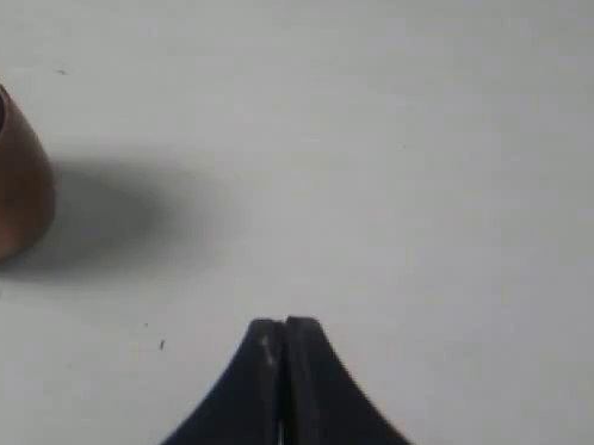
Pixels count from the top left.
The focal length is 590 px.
* **deeper object, point <239, 400> vs point <470, 276>:** Point <470, 276>.
* **point <31, 174> camera depth:** 0.267 m.
* **camera proximity point <475, 54> vs point <116, 393>:** Point <116, 393>.
* **point <283, 265> to point <542, 407> dist:** 0.146 m.
* **point <239, 400> → point <470, 276> length:** 0.263 m.
